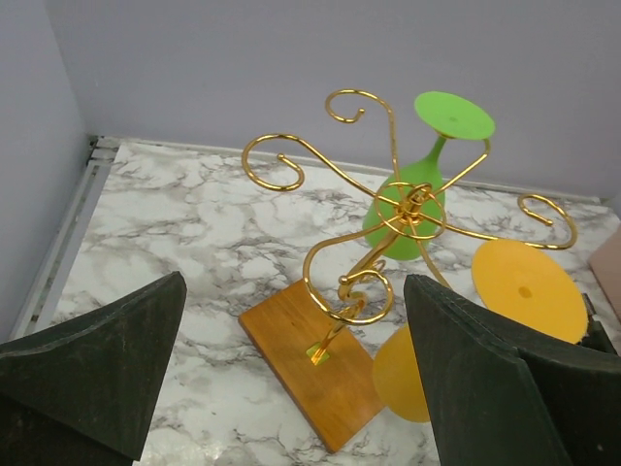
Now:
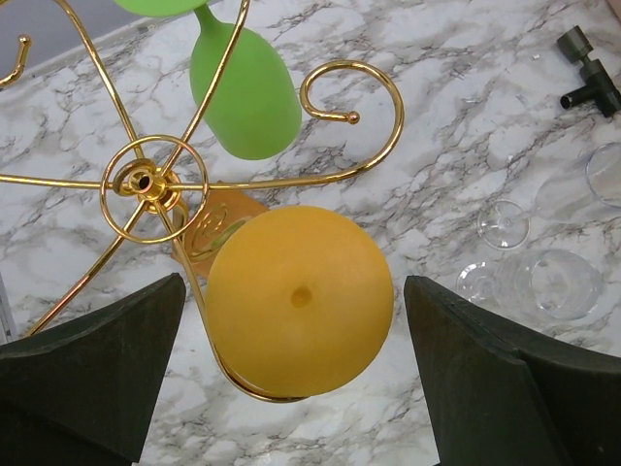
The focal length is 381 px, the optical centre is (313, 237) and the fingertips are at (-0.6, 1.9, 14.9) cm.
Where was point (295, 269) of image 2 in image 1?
[523, 274]
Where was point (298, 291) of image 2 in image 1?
[522, 288]
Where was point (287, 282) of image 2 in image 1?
[516, 281]
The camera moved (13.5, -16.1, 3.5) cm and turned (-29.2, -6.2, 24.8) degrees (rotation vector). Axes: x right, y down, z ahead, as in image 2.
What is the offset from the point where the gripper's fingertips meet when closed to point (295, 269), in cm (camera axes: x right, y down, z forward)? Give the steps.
In image 1: (523, 274)
Lens distortion: small
Without the rotation = (523, 274) rotated by (29.2, 6.2, -24.8) degrees = (567, -60)
Shift in y = -60 - 269 = -329 px
Pixels from centre = -60 - 237 = -297 px
Depth = (focal length · move down - pixels from centre · move ahead) / shift = (381 · (-16.1) - (-297) · 3.5) / (-329) = (-6134.1 - (-1039.5)) / (-329) = -5094.6 / (-329) = 15.5 cm
Right of the camera = (x - centre x) · depth / focal length = (295 - 313) · 15.5 / 381 = -0.7 cm
Down from the camera = (y - centre y) · depth / focal length = (269 - 237) · 15.5 / 381 = 1.3 cm
From the fingertips = (right, down, depth) - fingertips = (-0.7, 1.3, 15.5) - (-0.6, 1.9, 14.9) = (-0.1, -0.6, 0.6) cm
Between the fingers? maybe
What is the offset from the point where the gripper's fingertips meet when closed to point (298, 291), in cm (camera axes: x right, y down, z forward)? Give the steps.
In image 1: (522, 288)
Lens distortion: small
Without the rotation = (522, 288) rotated by (29.2, 6.2, -24.8) degrees = (568, -40)
Shift in y = -40 - 291 = -331 px
Pixels from centre = -40 - 237 = -277 px
Depth = (focal length · move down - pixels from centre · move ahead) / shift = (381 · (-16.1) - (-277) · 3.5) / (-331) = (-6134.1 - (-969.5)) / (-331) = -5164.6 / (-331) = 15.6 cm
Right of the camera = (x - centre x) · depth / focal length = (298 - 313) · 15.6 / 381 = -0.6 cm
Down from the camera = (y - centre y) · depth / focal length = (291 - 237) · 15.6 / 381 = 2.2 cm
From the fingertips = (right, down, depth) - fingertips = (-0.6, 2.2, 15.6) - (-0.6, 1.9, 14.9) = (0.0, 0.3, 0.7) cm
Between the fingers? yes
